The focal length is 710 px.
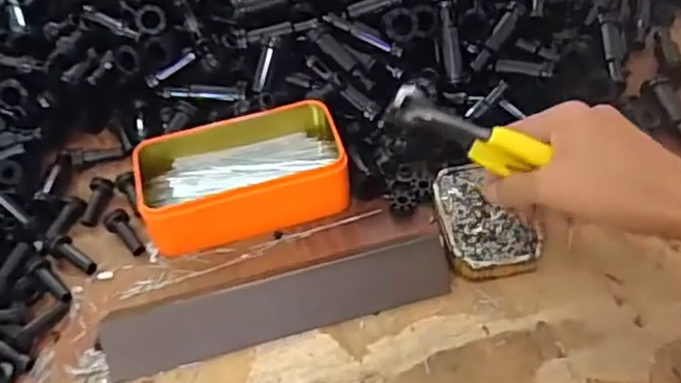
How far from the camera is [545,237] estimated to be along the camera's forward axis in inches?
18.61

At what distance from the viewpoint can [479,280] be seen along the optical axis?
0.460 meters

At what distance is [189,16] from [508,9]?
25.4 centimetres

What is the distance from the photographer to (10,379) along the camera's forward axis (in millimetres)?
441

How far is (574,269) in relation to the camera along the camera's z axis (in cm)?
46.4

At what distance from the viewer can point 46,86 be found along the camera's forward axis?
57.0cm

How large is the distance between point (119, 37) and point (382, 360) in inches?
12.78

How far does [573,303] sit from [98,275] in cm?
31.6

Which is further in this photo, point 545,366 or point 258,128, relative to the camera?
point 258,128

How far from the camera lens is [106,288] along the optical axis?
1.586 ft

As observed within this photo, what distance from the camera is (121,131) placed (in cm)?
57.2

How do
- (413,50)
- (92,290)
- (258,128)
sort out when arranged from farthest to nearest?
(413,50), (258,128), (92,290)

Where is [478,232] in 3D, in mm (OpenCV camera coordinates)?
(92, 27, 473)

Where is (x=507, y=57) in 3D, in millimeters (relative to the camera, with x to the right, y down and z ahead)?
(132, -106, 564)

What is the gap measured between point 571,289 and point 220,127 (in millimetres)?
271

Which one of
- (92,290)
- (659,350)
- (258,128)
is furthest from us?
(258,128)

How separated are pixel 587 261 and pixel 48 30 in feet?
1.446

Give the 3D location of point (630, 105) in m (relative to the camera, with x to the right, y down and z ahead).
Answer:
(0.222, -0.066, 0.544)

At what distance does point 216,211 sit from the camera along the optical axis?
0.492 meters

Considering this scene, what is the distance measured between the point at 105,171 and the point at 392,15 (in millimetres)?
255

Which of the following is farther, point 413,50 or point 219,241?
point 413,50

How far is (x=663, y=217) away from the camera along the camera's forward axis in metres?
0.351

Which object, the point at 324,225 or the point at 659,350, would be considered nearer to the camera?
the point at 659,350
